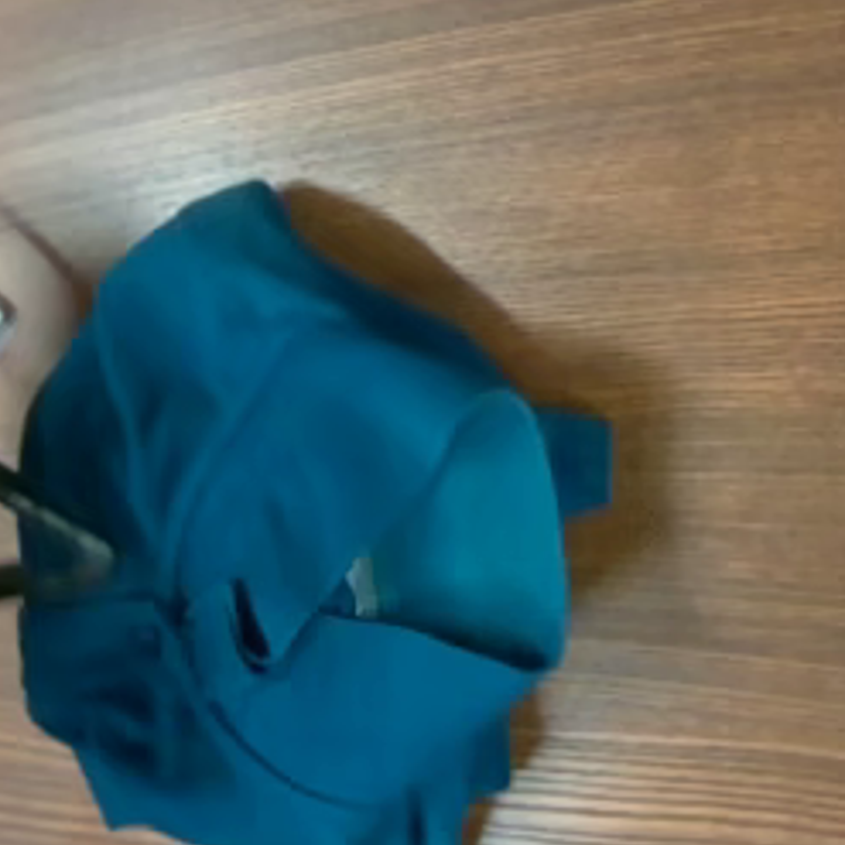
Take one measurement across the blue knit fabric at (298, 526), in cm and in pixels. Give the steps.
Actual span ≈ 22.5 cm
Edge pixels: (171, 832), (394, 299)
Apparent span = √((394 - 171)² + (832 - 299)²) = 578 px
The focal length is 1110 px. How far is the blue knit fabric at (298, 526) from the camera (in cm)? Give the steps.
Distance = focal length · actual span / apparent span = 1110 · 22.5 / 578 = 43.2 cm
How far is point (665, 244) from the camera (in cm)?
40.3
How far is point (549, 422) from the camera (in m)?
0.40
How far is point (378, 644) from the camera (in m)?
0.38
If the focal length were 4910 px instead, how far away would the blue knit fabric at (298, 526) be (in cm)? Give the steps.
Distance = focal length · actual span / apparent span = 4910 · 22.5 / 578 = 191.1 cm
